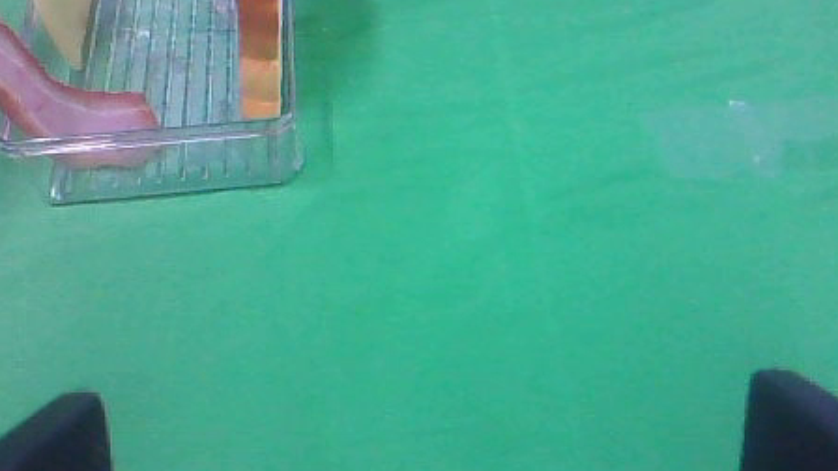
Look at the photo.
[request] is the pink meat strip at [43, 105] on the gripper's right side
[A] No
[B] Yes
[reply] [A]
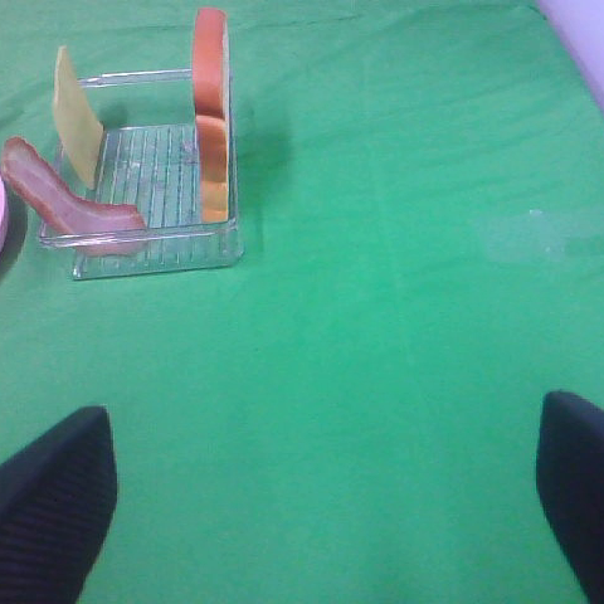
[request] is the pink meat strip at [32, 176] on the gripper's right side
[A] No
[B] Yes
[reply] [A]
